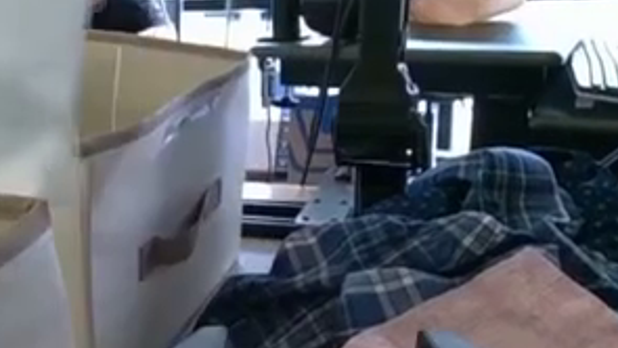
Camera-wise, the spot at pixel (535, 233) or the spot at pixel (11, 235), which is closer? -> spot at pixel (11, 235)
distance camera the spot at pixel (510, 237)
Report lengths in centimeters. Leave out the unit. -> 46.5
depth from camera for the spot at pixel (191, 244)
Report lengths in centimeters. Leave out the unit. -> 53.6
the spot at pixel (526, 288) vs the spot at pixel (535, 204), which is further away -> spot at pixel (535, 204)
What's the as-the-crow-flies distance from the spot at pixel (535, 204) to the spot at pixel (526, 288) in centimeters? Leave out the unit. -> 12.2
